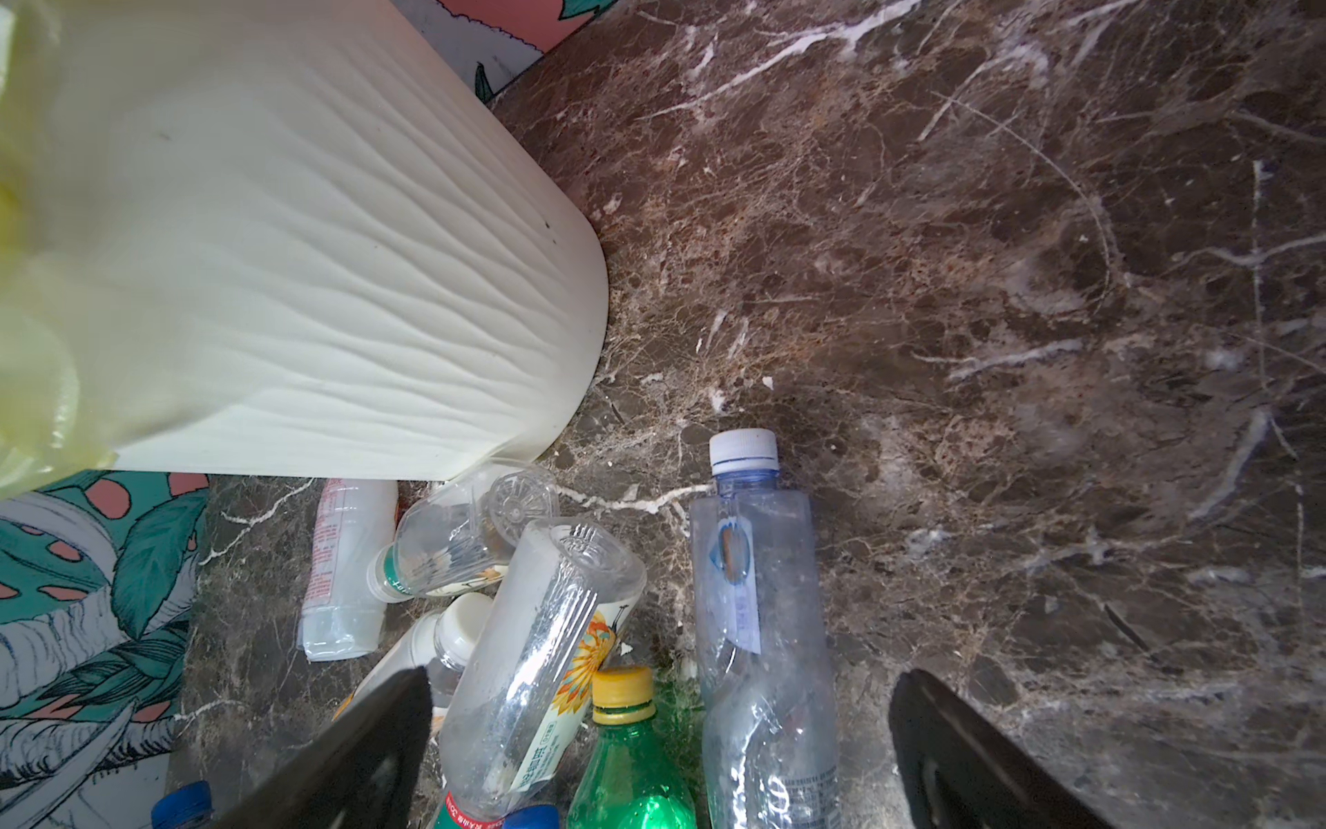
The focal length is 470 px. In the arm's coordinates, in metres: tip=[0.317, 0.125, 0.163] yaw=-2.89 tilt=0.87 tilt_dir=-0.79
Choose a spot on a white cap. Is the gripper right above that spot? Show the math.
White cap: pixel (743, 447)
Going straight down, the gripper lands at: (798, 627)
Gap right in the image ≈ -0.020 m
Gap up in the image ≈ 0.070 m
Image right, in the arm's axes = (cos(yaw), sin(yaw)) = (cos(-2.89), sin(-2.89)) = (-0.969, -0.249)
Image up, in the arm's axes = (-sin(yaw), cos(yaw)) = (0.249, -0.969)
Move = gap right · image right + gap up · image up = -0.020 · (-0.969, -0.249) + 0.070 · (0.249, -0.969) = (0.037, -0.063) m
Target = tip + move = (0.317, 0.125) + (0.037, -0.063) = (0.354, 0.062) m
Distance to move = √(0.037² + (-0.063)²) = 0.073 m
Lined up (within 0.02 m)? 0.073 ≥ 0.02, so no
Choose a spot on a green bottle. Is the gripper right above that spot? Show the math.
Green bottle: pixel (632, 792)
Going straight down, the gripper lands at: (798, 627)
Gap right in the image ≈ -0.078 m
Gap up in the image ≈ -0.071 m
Image right, in the arm's axes = (cos(yaw), sin(yaw)) = (cos(-2.89), sin(-2.89)) = (-0.969, -0.249)
Image up, in the arm's axes = (-sin(yaw), cos(yaw)) = (0.249, -0.969)
Move = gap right · image right + gap up · image up = -0.078 · (-0.969, -0.249) + (-0.071) · (0.249, -0.969) = (0.058, 0.088) m
Target = tip + move = (0.317, 0.125) + (0.058, 0.088) = (0.375, 0.213) m
Distance to move = √(0.058² + 0.088²) = 0.105 m
Lined up (within 0.02 m)? 0.105 ≥ 0.02, so no
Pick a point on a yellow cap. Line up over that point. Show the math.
Yellow cap: pixel (623, 686)
Going straight down, the gripper lands at: (798, 627)
Gap right in the image ≈ -0.084 m
Gap up in the image ≈ -0.031 m
Image right, in the arm's axes = (cos(yaw), sin(yaw)) = (cos(-2.89), sin(-2.89)) = (-0.969, -0.249)
Image up, in the arm's axes = (-sin(yaw), cos(yaw)) = (0.249, -0.969)
Move = gap right · image right + gap up · image up = -0.084 · (-0.969, -0.249) + (-0.031) · (0.249, -0.969) = (0.074, 0.051) m
Target = tip + move = (0.317, 0.125) + (0.074, 0.051) = (0.391, 0.176) m
Distance to move = √(0.074² + 0.051²) = 0.090 m
Lined up already (within 0.02 m)? 0.090 ≥ 0.02, so no
